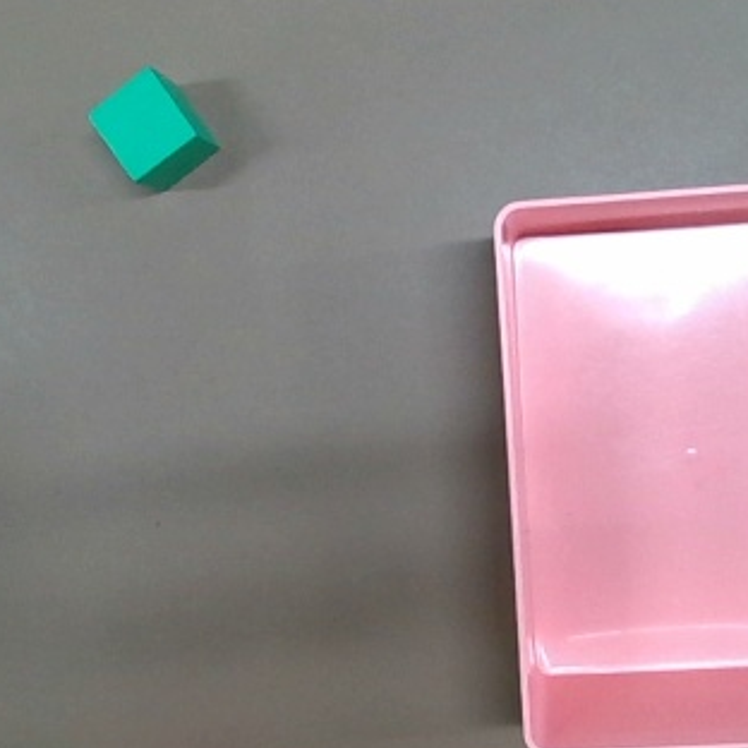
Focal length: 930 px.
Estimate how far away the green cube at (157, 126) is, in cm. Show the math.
Physical size ≈ 5.4 cm
Opposite edges: (117, 157), (188, 104)
Apparent size = √((188 - 117)² + (157 - 104)²) = 89 px
Depth = focal length × physical size / apparent size = 930 × 5.4 / 89 = 56.4 cm
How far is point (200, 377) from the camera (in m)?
0.630
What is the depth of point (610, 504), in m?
0.627
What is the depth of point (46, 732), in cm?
68.9
